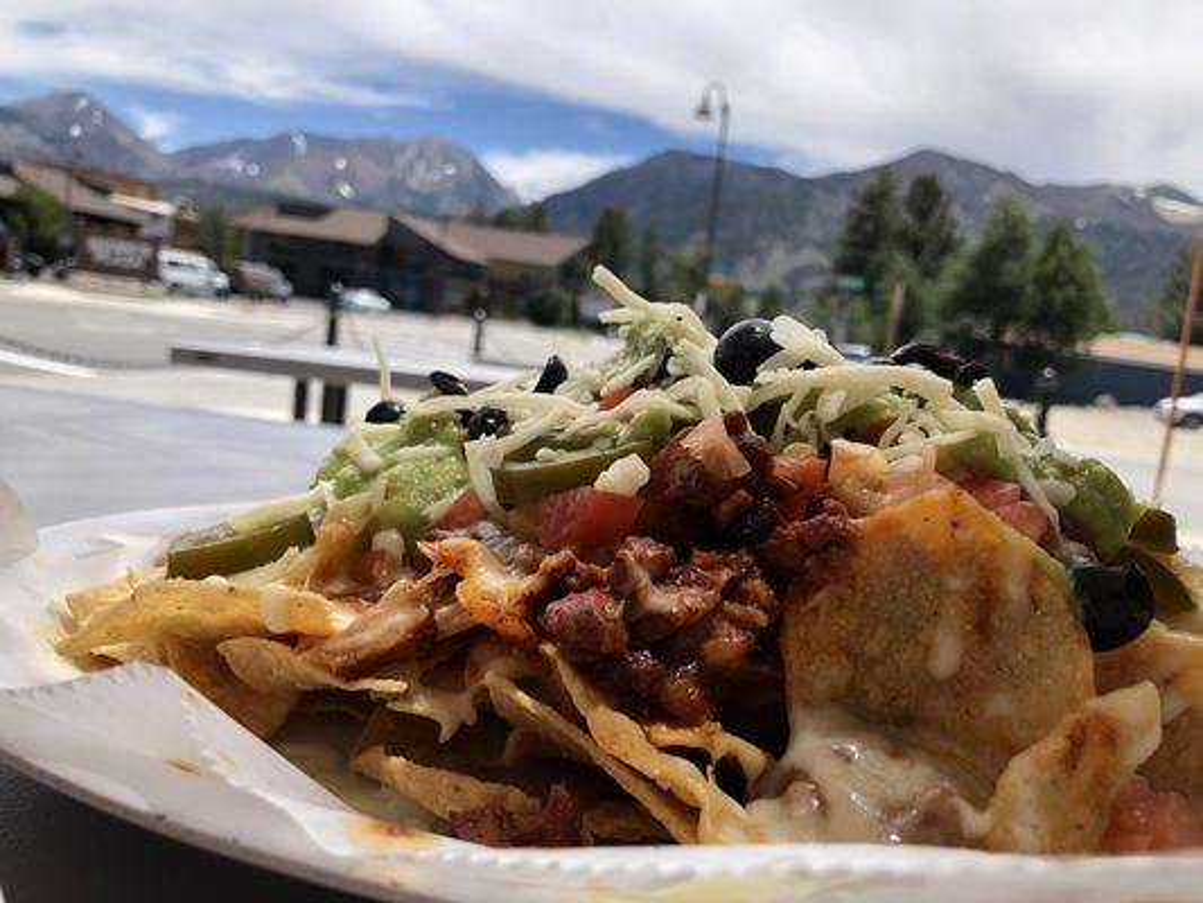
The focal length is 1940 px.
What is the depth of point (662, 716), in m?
0.322
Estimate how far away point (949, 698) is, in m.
0.319
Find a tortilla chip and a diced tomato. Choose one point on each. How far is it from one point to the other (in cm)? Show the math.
Tortilla chip: at (940, 633), depth ≈ 32.2 cm
Diced tomato: at (585, 518), depth ≈ 34.6 cm
Difference in the image plane ≈ 6.2 cm
Depth difference = 34.6 - 32.2 = 2.4 cm
Straight-line distance = √(difference in the image plane² + depth difference²) = √(6.2² + 2.4²) = 6.6 cm
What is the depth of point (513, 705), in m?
0.321
